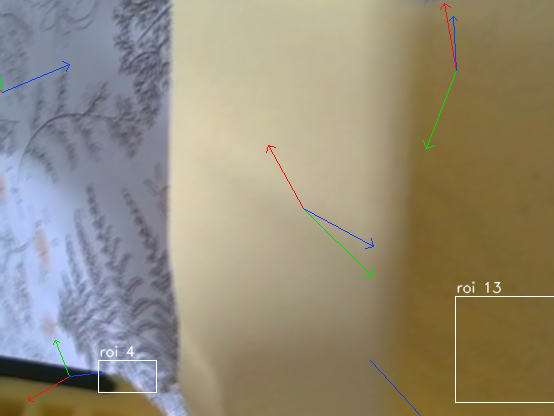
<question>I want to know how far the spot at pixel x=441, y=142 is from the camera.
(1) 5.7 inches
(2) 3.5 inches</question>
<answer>2</answer>
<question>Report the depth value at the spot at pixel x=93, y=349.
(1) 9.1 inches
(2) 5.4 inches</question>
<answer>1</answer>
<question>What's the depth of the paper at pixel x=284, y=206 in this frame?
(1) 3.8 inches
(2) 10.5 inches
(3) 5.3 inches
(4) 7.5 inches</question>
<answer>1</answer>
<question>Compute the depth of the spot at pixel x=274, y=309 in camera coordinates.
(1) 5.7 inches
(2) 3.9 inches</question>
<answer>2</answer>
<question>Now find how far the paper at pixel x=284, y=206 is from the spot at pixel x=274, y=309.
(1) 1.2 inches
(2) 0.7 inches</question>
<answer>2</answer>
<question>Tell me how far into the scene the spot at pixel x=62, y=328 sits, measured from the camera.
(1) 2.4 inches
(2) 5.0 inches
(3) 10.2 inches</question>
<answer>3</answer>
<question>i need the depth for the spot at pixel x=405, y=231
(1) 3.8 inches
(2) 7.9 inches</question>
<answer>1</answer>
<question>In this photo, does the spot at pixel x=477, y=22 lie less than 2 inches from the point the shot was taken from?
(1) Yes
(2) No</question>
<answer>2</answer>
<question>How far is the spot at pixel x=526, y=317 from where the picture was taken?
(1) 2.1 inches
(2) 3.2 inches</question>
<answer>2</answer>
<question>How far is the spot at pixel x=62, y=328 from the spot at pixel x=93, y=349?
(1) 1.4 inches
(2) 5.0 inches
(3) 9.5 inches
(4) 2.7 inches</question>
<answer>1</answer>
